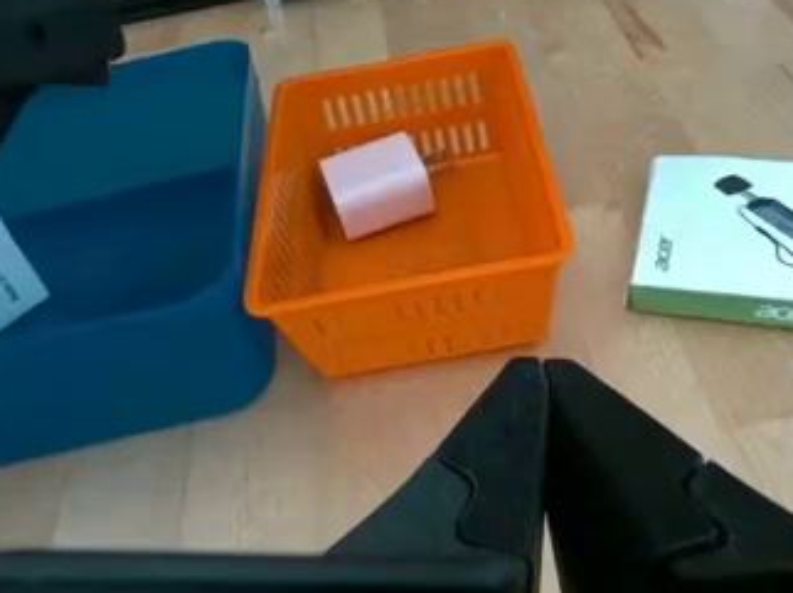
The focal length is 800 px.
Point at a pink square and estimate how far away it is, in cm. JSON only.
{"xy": [375, 180], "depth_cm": 35.4}
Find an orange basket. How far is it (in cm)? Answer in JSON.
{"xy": [414, 289], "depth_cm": 26.9}
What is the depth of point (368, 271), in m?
0.35
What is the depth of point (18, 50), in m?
0.25
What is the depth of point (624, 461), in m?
0.07
